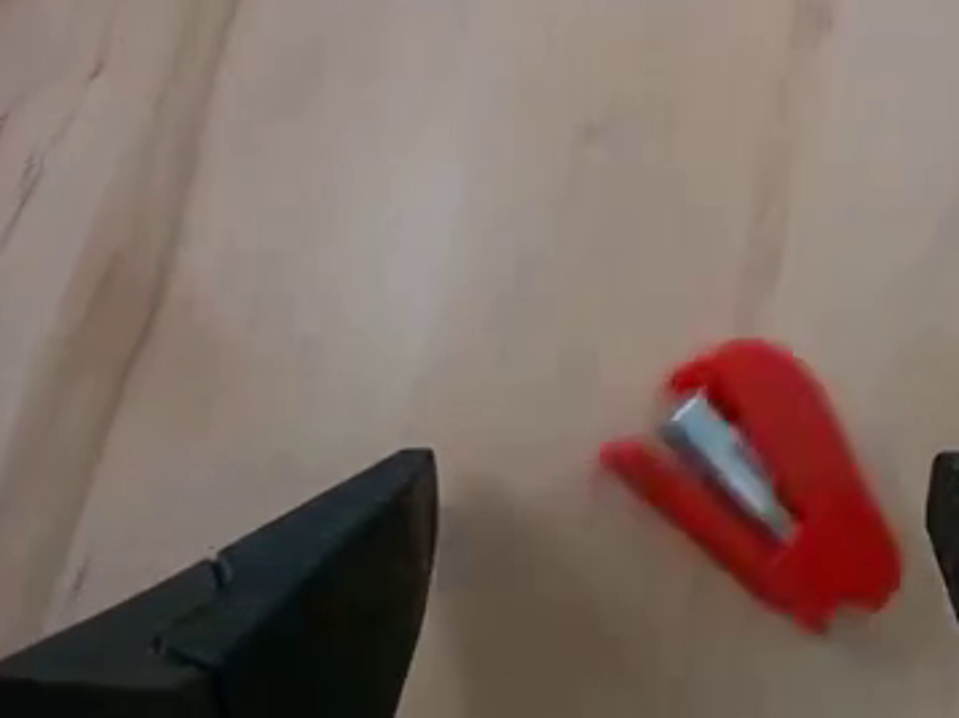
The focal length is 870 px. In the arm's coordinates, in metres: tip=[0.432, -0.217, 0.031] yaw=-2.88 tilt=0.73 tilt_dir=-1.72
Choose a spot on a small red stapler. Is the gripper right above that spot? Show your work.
Small red stapler: pixel (759, 483)
Going straight down, the gripper lands at: (656, 515)
Error right in the image ≈ 0.012 m
Error up in the image ≈ 0.004 m
Image right, in the arm's axes = (cos(yaw), sin(yaw)) = (cos(-2.88), sin(-2.88)) = (-0.966, -0.259)
Image up, in the arm's axes = (-sin(yaw), cos(yaw)) = (0.259, -0.966)
Move = error right · image right + error up · image up = 0.012 · (-0.966, -0.259) + 0.004 · (0.259, -0.966) = (-0.011, -0.007) m
New position = tip + move = (0.432, -0.217) + (-0.011, -0.007) = (0.421, -0.224) m
Distance to move = √((-0.011)² + (-0.007)²) = 0.013 m
Lined up (within 0.02 m)? 0.013 < 0.02, so yes
